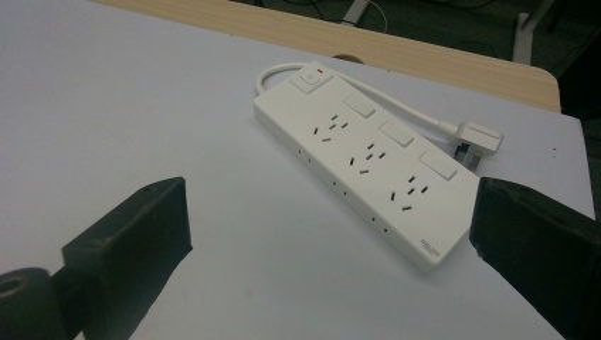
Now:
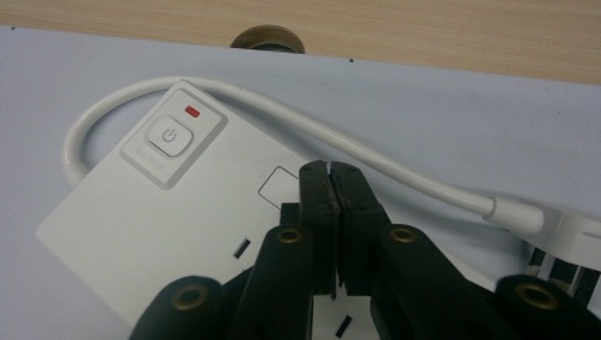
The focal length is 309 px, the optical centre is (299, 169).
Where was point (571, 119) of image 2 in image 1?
[490, 110]
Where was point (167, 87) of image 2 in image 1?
[303, 65]
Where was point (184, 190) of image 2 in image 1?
[314, 96]
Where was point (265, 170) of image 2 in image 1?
[347, 95]
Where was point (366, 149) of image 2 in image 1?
[389, 97]
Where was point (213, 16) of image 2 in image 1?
[321, 46]
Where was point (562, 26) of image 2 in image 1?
[504, 79]
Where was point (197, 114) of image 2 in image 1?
[321, 72]
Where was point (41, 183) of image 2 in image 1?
[241, 94]
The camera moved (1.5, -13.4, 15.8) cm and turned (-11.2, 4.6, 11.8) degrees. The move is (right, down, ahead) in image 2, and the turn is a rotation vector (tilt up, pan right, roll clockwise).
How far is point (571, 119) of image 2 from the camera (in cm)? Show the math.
Same point in image 1: (490, 110)
Lens distortion: small
With the camera's turn undone = (490, 110) rotated by (11.2, -4.6, -11.8) degrees = (447, 11)
Parallax in x = 447 - 571 = -124 px
Pixels from centre = 447 - 299 = 148 px
Depth = (focal length * move right - pixels from centre * move ahead) / parallax = (309 * 1.5 - 148 * 15.8) / (-124) = (463.5 - 2338.4) / (-124) = -1874.9 / (-124) = 15.1 cm
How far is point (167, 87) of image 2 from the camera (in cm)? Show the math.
Same point in image 1: (303, 65)
Lens distortion: small
With the camera's turn undone = (303, 65) rotated by (11.2, -4.6, -11.8) degrees = (247, -4)
Parallax in y = -4 - 87 = -91 px
Pixels from centre = -4 - 169 = -173 px
Depth = (focal length * move down - pixels from centre * move ahead) / parallax = (309 * (-13.4) - (-173) * 15.8) / (-91) = (-4140.6 - (-2733.4)) / (-91) = -1407.2 / (-91) = 15.5 cm
